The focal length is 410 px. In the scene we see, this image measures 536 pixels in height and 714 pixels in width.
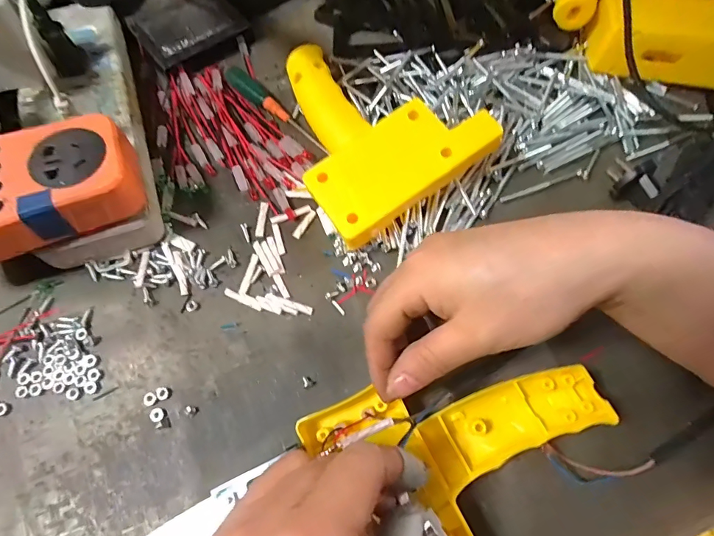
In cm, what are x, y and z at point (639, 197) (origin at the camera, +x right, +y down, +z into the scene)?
(20.3, -5.0, 29.6)

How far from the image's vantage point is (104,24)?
0.333 metres

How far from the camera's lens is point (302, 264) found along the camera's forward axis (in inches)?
11.31

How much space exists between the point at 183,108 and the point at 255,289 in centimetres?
16.9

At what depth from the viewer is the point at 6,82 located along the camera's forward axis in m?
0.295

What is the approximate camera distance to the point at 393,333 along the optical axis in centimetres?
19.7

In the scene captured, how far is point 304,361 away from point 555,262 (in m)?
0.161

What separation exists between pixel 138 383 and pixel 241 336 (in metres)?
0.067

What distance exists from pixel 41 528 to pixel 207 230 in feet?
0.629

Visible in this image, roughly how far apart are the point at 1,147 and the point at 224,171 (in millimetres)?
128

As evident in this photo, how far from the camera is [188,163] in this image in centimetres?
31.2

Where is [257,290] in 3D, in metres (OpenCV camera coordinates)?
(-0.067, 0.015, 0.275)

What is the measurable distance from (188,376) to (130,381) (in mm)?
35

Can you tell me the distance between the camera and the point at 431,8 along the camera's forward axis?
370 millimetres

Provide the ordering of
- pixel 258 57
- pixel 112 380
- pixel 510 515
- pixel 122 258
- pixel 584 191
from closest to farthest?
pixel 510 515 < pixel 112 380 < pixel 122 258 < pixel 584 191 < pixel 258 57

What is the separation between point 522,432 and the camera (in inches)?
8.80

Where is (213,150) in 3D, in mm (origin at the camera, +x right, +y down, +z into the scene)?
(-110, -90, 317)

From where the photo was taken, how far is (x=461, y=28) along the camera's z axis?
1.215 ft

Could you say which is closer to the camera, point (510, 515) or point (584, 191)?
point (510, 515)

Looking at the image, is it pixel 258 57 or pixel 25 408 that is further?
pixel 258 57

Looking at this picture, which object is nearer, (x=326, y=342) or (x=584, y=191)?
(x=326, y=342)

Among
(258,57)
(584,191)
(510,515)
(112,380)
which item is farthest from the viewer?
(258,57)

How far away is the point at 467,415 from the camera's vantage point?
233 millimetres
